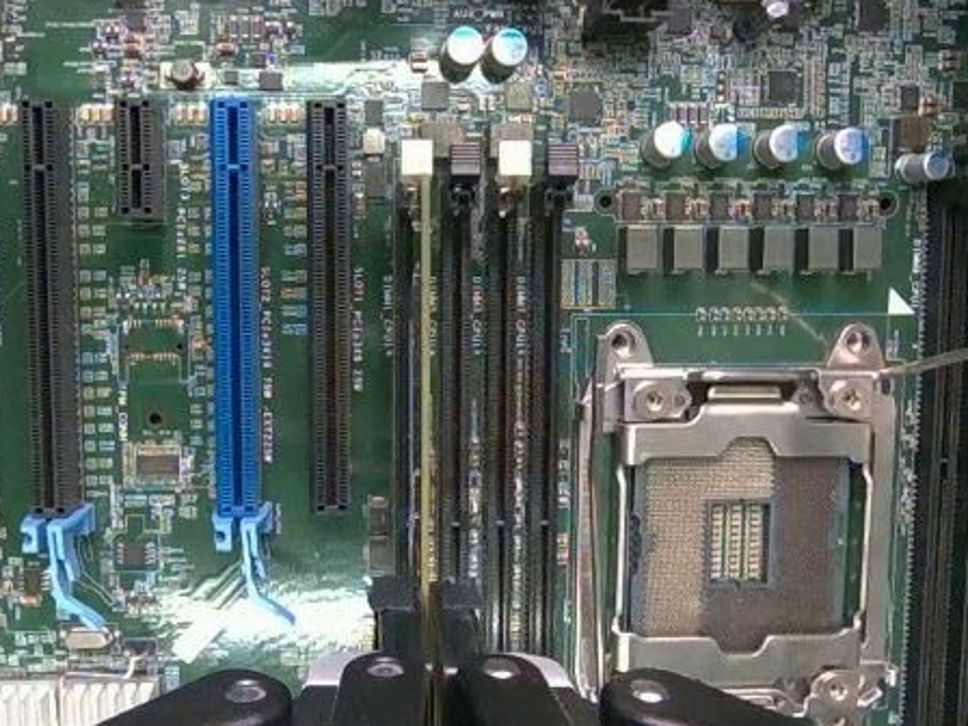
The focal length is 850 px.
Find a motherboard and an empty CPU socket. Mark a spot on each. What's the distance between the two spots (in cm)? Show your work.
Motherboard: at (169, 467), depth: about 19.5 cm
Empty CPU socket: at (737, 532), depth: about 19.9 cm
Difference across the image: about 13.3 cm
Depth difference = 19.9 - 19.5 = 0.4 cm
Straight-line distance = sqrt(difference across the image^2 + depth difference^2) = sqrt(13.3^2 + 0.4^2) = 13.3 cm
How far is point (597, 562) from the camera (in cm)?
20.0
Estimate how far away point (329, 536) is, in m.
0.198
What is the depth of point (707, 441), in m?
0.195
